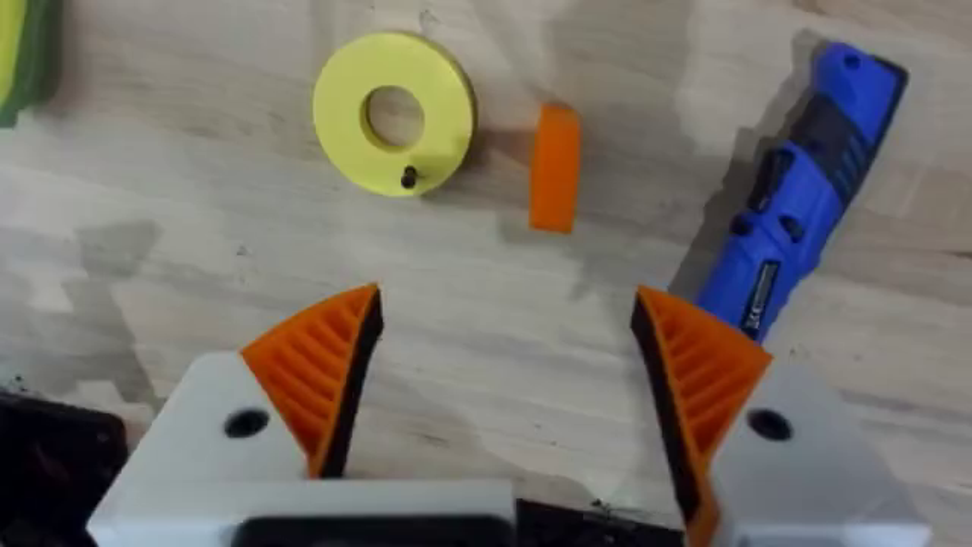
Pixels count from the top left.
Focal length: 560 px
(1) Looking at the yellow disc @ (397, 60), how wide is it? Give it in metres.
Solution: 0.089 m
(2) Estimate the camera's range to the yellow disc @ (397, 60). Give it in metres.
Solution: 0.294 m
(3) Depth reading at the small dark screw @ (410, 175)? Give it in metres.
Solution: 0.314 m
